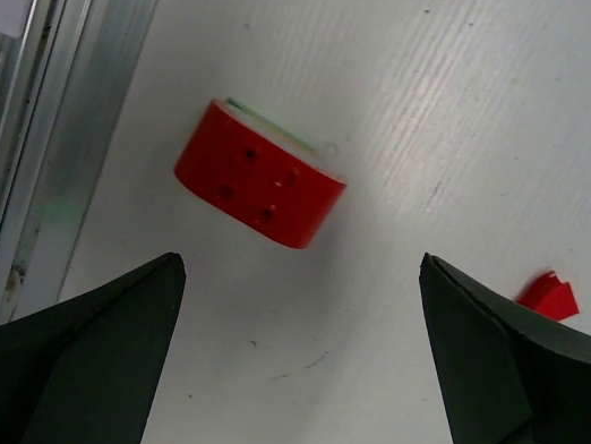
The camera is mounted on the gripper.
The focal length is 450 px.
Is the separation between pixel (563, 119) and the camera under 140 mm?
no
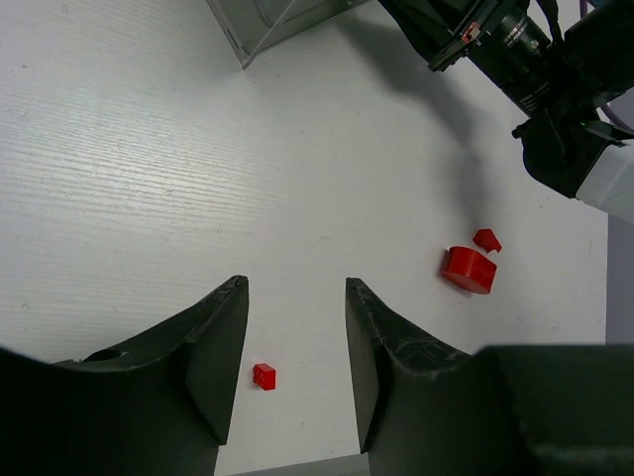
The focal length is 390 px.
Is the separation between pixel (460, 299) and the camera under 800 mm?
yes
